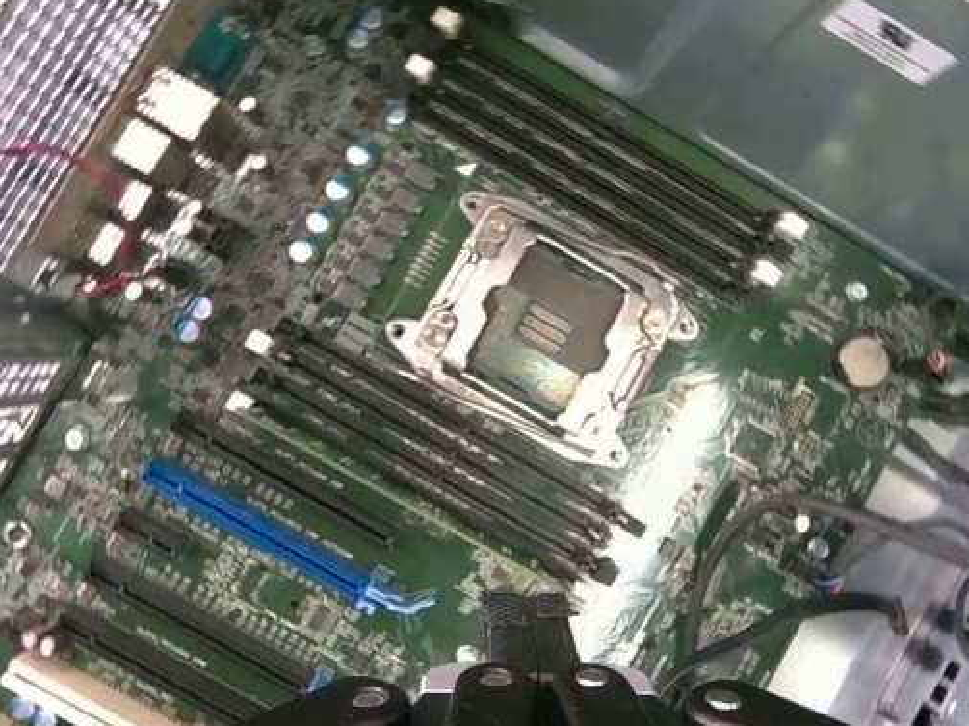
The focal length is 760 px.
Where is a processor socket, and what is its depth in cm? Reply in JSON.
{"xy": [549, 320], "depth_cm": 28.8}
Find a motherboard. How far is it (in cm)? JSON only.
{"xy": [455, 337], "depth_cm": 27.9}
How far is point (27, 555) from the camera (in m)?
0.277
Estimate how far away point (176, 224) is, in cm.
28.2
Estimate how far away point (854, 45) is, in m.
0.196
